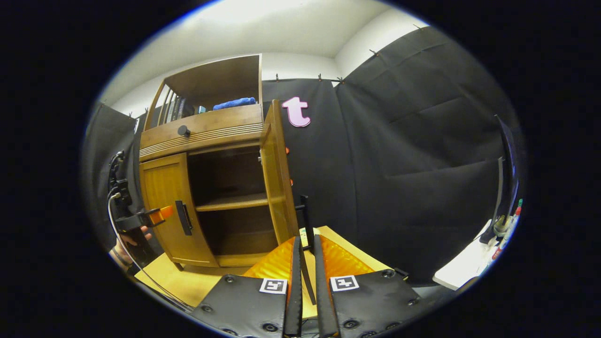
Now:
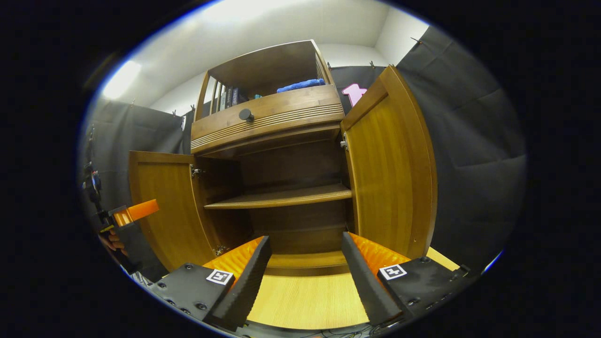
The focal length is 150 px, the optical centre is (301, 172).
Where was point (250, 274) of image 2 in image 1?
on the gripper
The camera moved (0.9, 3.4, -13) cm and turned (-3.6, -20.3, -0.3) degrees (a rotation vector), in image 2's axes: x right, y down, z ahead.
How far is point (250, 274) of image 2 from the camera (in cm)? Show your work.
Same point in image 1: it moves with the camera, so can't triangulate
Estimated depth ≈ 7.6 cm
